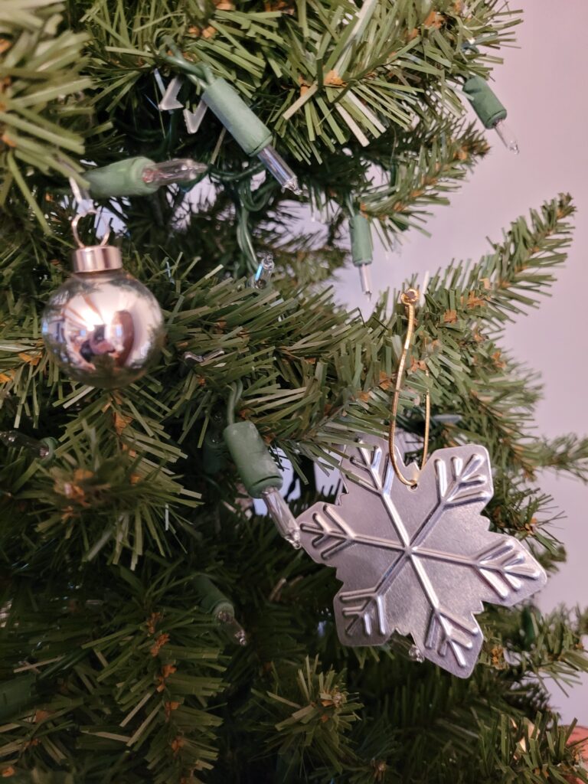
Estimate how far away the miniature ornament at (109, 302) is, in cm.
18.6
